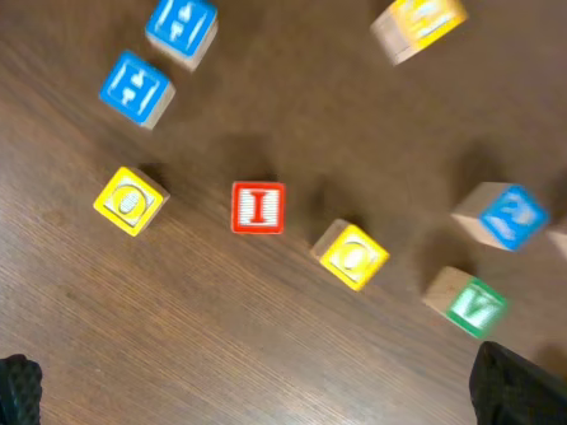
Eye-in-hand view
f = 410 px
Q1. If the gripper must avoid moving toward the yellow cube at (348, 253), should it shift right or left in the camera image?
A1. left

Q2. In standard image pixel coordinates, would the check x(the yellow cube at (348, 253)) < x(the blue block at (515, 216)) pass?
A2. yes

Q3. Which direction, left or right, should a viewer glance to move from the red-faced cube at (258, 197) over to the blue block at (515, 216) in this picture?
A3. right

